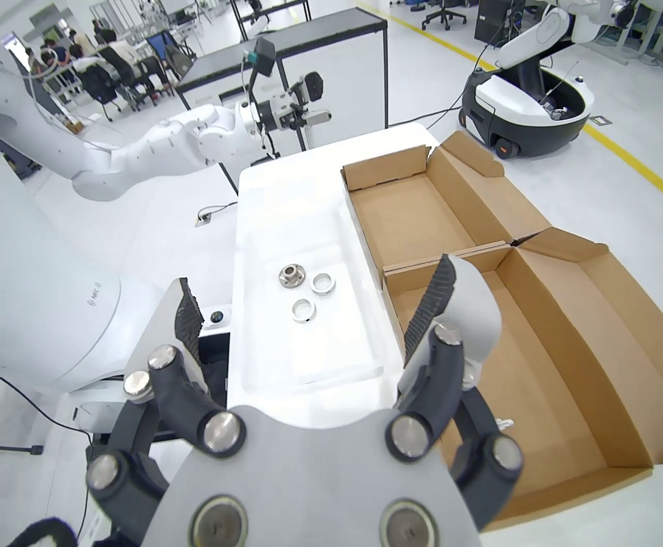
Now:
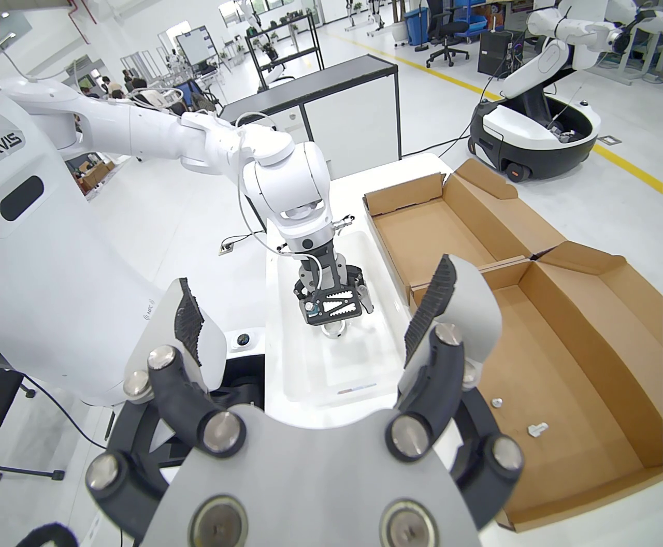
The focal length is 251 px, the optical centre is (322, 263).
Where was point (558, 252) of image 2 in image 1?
[540, 238]
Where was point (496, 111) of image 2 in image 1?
[490, 82]
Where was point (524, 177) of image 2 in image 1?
[512, 154]
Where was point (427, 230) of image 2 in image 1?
[407, 208]
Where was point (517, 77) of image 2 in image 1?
[514, 46]
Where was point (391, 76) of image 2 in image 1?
[380, 33]
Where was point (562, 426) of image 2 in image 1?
[526, 419]
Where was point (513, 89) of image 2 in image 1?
[508, 59]
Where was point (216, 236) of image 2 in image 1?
[191, 206]
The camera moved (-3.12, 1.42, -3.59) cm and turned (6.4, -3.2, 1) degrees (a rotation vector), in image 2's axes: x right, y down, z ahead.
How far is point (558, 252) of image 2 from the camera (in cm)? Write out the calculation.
Match in image 1: (540, 238)
Lens distortion: too large to triangulate
Depth: about 39.3 cm
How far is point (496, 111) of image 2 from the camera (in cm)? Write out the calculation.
Match in image 1: (490, 82)
Lens distortion: too large to triangulate
Depth: about 159.6 cm
